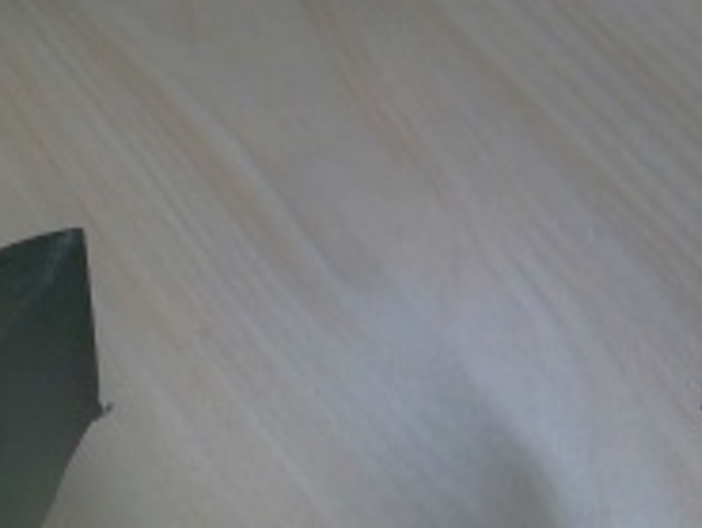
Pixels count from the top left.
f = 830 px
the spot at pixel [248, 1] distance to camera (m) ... 0.196
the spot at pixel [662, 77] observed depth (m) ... 0.189
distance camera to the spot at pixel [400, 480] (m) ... 0.154
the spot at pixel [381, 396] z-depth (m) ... 0.160
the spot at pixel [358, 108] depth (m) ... 0.185
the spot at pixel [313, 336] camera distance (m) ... 0.164
